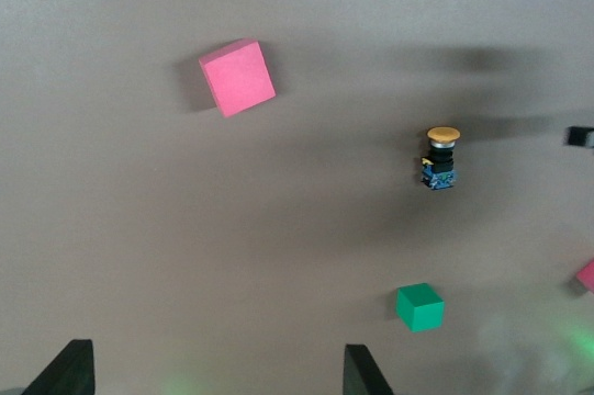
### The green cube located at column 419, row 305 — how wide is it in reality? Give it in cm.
It's about 7.3 cm across.

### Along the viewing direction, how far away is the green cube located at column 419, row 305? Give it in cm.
It's about 63.5 cm away.

